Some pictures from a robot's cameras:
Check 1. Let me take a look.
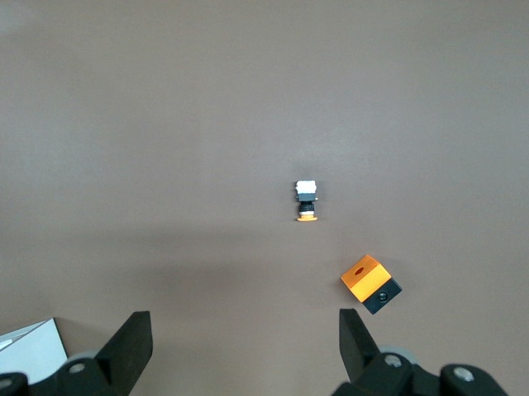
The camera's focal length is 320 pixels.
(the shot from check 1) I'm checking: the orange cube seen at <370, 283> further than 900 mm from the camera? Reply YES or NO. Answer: NO
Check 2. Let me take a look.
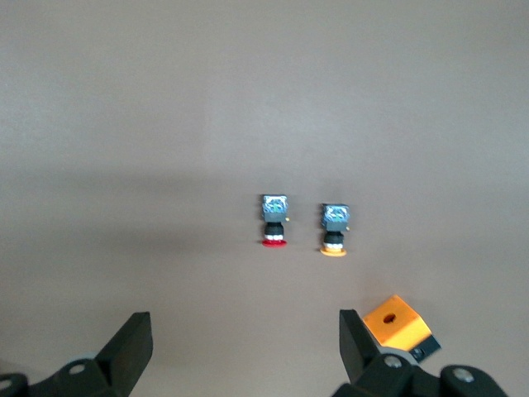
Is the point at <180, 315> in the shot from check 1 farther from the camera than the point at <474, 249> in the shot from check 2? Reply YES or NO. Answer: YES
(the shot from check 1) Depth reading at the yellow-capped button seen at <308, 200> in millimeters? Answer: 603
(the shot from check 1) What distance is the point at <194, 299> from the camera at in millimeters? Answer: 643
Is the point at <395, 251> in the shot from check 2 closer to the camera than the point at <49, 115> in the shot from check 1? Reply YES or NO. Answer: YES
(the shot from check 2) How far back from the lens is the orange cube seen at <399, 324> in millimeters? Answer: 471
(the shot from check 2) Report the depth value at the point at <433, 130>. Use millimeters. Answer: 490
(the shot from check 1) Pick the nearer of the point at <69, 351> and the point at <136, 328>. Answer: point at <136, 328>
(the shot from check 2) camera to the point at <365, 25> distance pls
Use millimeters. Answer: 457
